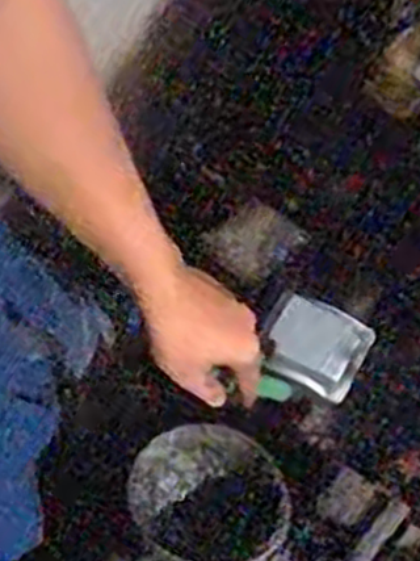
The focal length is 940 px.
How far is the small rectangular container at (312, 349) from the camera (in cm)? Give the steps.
Edge pixels: (262, 342), (374, 342)
Actual span ≈ 9.6 cm
Span in the image = 374 - 262 = 112 px
Distance from the camera = focal length · actual span / span in the image = 940 · 9.6 / 112 = 80.6 cm
